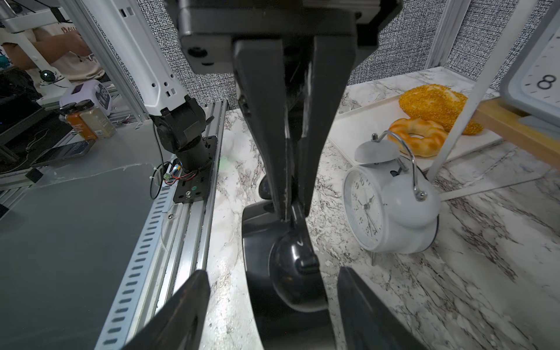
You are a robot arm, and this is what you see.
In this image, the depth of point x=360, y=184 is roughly 0.258 metres.
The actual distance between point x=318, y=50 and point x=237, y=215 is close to 0.320 metres.
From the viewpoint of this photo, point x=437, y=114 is 0.409 metres away.
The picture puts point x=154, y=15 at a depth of 0.545 metres.
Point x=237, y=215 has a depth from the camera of 0.363 metres.
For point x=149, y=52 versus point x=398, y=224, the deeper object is point x=149, y=52.
